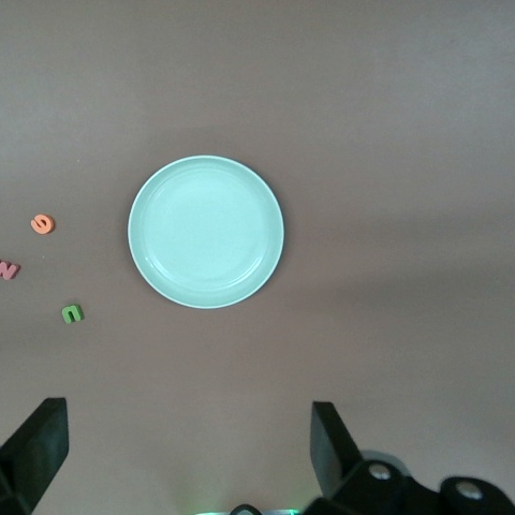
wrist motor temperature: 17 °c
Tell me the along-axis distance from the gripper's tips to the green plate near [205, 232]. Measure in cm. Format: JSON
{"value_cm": 39.2}

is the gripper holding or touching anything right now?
no, the gripper is open and there's nothing between its fingers.

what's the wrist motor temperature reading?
17 °c

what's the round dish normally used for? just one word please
eating

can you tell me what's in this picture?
a light teal plate sits on a plain brownish-grey surface with three small colourful letter-shaped pieces to its left and dark gripper fingers at the bottom.

